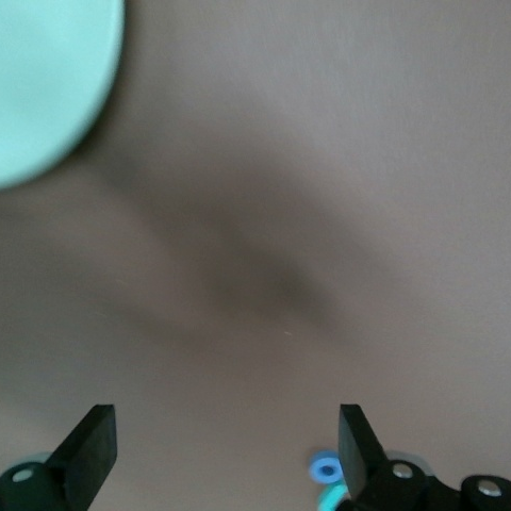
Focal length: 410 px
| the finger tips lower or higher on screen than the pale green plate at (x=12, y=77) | Lower |
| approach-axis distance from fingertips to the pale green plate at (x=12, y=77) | 0.072 metres |
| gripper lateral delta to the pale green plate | 0.121 metres to the left |
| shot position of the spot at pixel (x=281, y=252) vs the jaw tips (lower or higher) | Higher |
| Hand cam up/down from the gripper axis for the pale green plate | Up |
